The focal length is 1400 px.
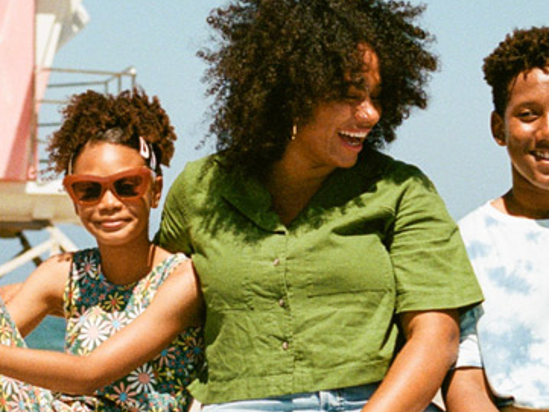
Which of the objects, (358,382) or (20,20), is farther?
(20,20)

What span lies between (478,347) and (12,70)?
10.8 metres

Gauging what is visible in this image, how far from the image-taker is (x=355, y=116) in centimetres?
349

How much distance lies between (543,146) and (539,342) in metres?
0.50

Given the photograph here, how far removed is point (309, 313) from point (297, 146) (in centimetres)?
44

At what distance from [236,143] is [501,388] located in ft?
2.98

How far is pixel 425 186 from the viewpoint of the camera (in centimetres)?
360

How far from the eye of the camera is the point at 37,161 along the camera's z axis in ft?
46.3

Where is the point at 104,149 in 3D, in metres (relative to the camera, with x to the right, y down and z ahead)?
(-0.46, -0.15, 3.79)

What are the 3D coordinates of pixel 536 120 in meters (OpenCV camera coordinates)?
(0.67, -0.22, 3.64)

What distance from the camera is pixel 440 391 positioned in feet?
11.7

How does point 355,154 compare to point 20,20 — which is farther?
point 20,20

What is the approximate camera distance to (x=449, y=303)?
11.1 feet

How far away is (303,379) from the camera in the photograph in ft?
11.1

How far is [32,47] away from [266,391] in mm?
10791

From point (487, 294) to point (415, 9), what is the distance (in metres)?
0.77

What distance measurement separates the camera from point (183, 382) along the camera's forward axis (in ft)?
12.3

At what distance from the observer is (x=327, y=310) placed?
3435 mm

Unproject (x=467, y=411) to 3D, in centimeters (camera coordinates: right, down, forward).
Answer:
(46, 49, 336)

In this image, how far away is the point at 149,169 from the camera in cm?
383
